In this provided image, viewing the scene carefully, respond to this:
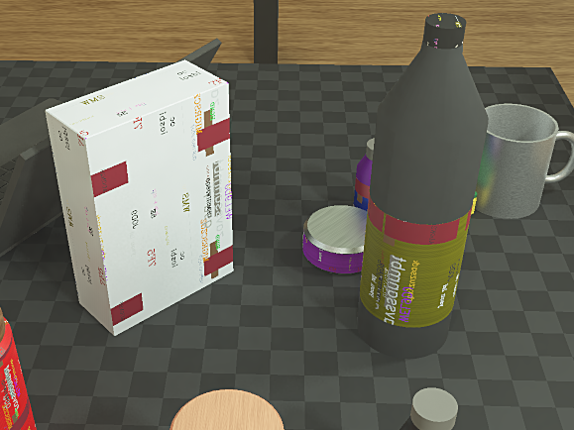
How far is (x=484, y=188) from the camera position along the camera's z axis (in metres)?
0.94

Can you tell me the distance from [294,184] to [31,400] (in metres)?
0.42

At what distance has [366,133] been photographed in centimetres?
110.6

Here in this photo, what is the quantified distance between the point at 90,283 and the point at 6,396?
18.5 cm

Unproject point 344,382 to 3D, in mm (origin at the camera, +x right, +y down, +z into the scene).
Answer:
(52, 152, 739)

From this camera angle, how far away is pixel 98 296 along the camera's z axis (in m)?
0.77

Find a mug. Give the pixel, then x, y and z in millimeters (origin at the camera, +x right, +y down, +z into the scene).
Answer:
(518, 161), at (253, -58, 908)

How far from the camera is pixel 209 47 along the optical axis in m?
0.92

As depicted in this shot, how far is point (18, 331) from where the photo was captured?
0.78 meters

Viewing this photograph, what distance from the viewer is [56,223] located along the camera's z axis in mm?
928

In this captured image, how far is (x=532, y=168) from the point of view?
91.6 centimetres

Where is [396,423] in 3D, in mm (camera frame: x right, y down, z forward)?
(93, 179, 702)

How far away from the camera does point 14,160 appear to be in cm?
101.2
